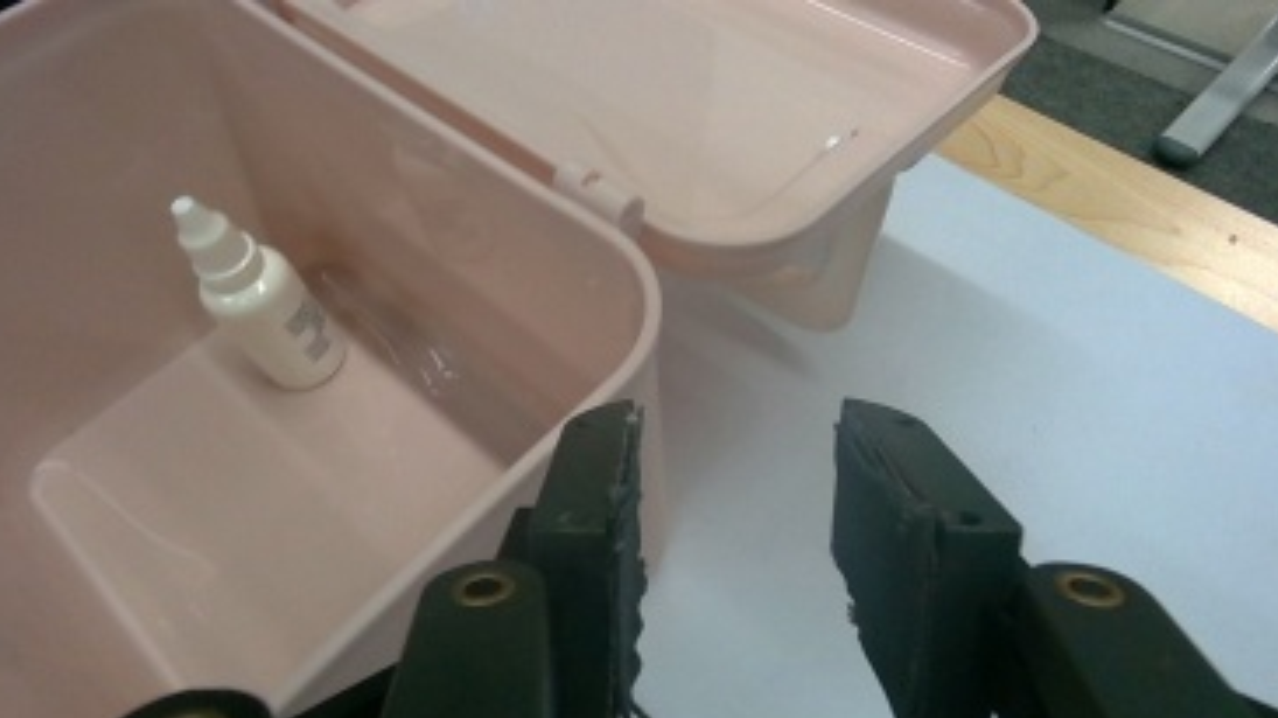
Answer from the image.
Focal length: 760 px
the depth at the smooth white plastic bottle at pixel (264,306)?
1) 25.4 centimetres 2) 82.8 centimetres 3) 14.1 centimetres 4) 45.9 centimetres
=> 1
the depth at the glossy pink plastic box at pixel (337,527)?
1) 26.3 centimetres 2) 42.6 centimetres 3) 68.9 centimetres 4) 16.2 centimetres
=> 1
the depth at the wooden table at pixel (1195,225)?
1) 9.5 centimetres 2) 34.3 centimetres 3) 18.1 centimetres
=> 2
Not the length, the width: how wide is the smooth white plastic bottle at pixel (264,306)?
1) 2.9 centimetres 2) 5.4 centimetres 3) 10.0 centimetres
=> 1
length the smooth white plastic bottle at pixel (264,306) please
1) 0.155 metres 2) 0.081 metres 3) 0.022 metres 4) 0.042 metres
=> 2
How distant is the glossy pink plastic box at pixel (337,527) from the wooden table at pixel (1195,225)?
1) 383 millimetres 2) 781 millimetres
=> 1
